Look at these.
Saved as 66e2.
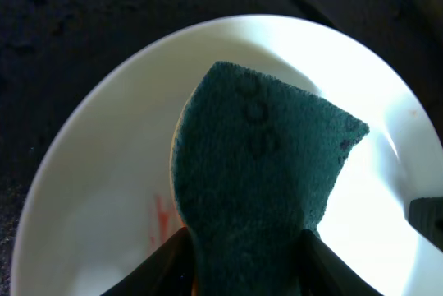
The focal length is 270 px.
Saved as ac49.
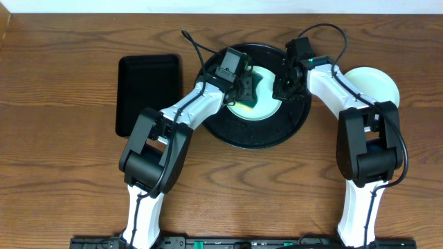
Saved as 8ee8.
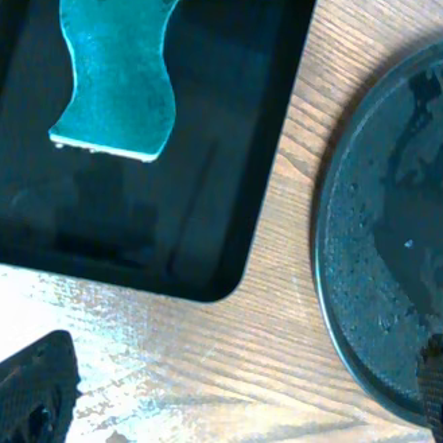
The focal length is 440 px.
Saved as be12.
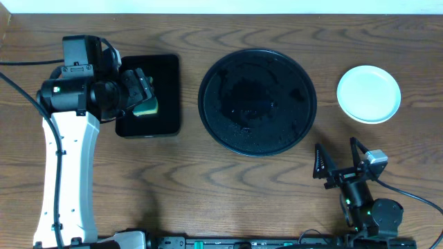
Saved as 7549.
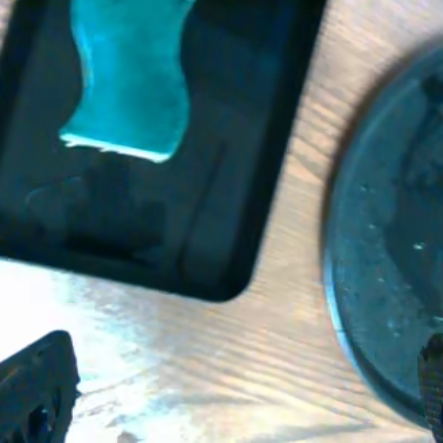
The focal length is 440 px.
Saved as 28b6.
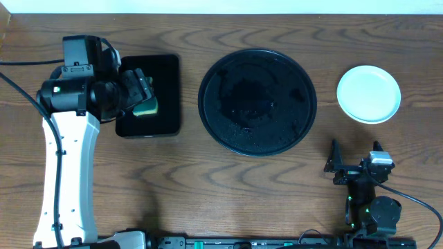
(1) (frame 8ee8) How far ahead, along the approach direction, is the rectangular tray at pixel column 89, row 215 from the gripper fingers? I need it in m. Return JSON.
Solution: {"value_m": 0.195}
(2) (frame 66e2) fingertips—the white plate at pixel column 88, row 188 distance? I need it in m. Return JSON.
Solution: {"value_m": 0.062}
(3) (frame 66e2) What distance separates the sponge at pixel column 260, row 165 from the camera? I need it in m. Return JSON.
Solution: {"value_m": 0.083}
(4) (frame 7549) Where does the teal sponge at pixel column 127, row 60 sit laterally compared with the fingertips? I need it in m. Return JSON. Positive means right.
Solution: {"right_m": -0.077}
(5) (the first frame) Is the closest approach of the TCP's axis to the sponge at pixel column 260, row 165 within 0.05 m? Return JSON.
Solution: {"value": true}
